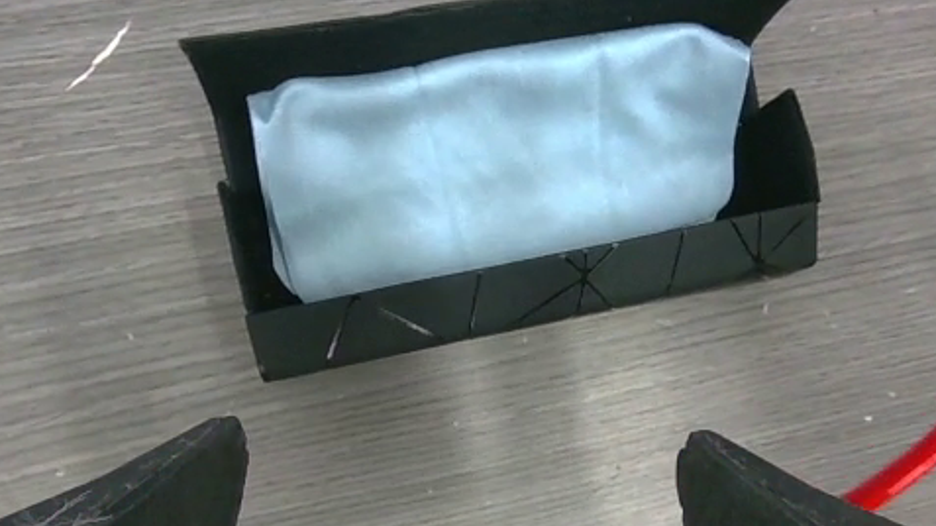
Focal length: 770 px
How far is it from the fingertips to the black case at (760, 234)? (Unit: cm) Return JSON.
Answer:
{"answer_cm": 11.5}
What's the straight-line gap from fingertip to the pale blue cloth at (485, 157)? (Unit: cm) Return JSON.
Answer:
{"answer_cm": 10.1}
